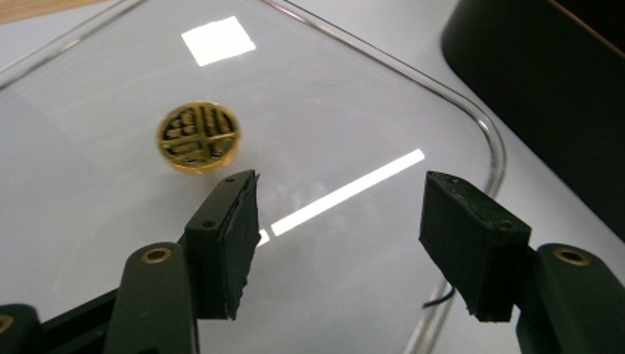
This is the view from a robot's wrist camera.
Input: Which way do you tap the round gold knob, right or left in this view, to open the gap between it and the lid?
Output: left
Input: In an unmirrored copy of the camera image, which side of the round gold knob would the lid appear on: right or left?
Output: right
